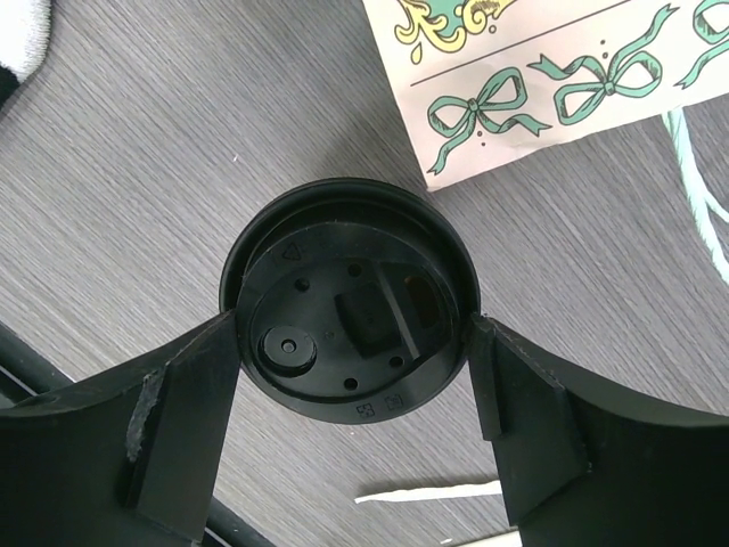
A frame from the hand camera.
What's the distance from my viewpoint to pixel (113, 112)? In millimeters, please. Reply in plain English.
Along the camera's viewing axis, pixel (113, 112) is 219 millimeters out.

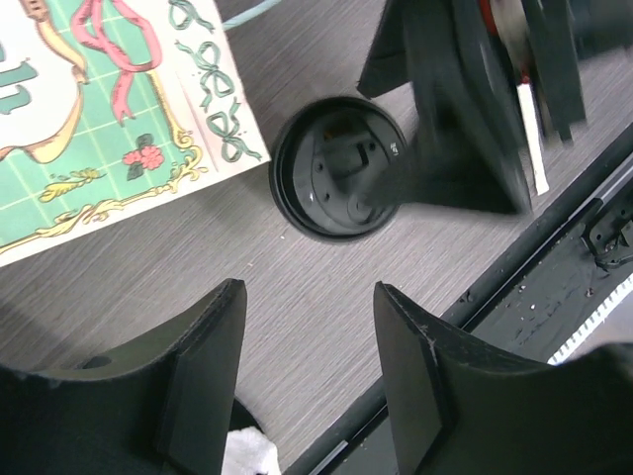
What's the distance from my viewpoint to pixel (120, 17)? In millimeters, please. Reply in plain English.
Along the camera's viewing axis, pixel (120, 17) is 172 millimeters out.

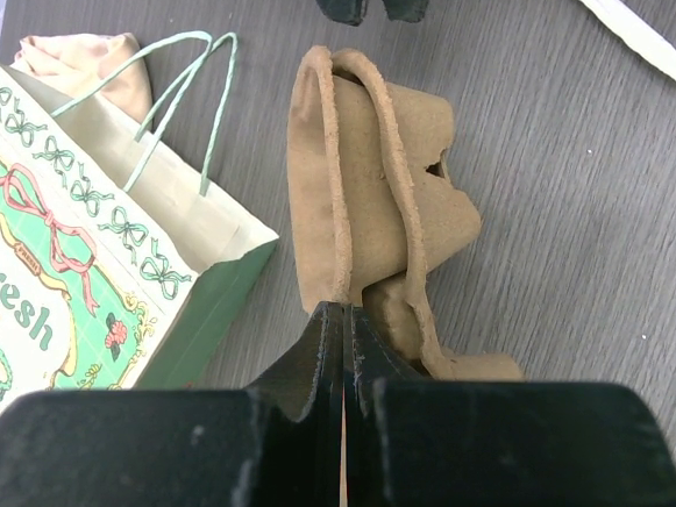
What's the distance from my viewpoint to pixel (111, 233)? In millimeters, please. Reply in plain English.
Along the camera's viewing axis, pixel (111, 233) is 235 millimeters out.

